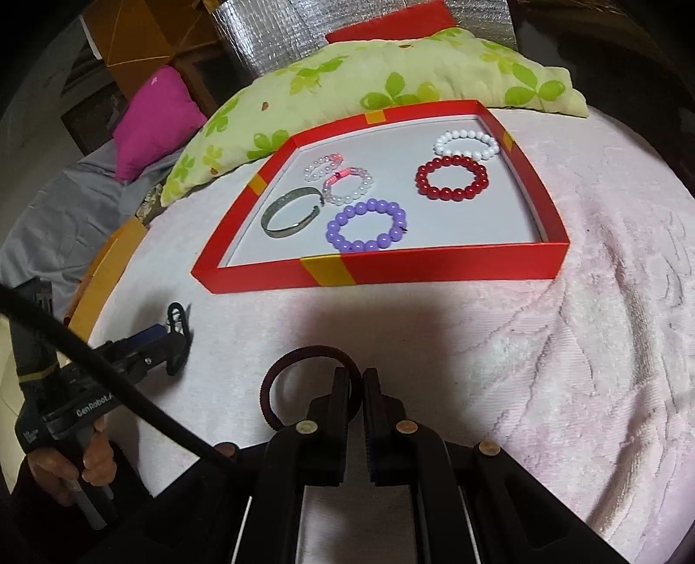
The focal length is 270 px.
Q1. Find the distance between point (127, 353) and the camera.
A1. 14.0 centimetres.

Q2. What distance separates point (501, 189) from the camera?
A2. 17.2 centimetres.

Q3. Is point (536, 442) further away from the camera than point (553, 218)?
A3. Nope.

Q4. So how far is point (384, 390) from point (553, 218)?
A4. 13.9 centimetres.

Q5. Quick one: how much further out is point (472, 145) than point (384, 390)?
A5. 8.8 centimetres.

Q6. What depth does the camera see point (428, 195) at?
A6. 18.6 centimetres.

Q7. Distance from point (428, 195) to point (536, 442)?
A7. 17.8 centimetres.

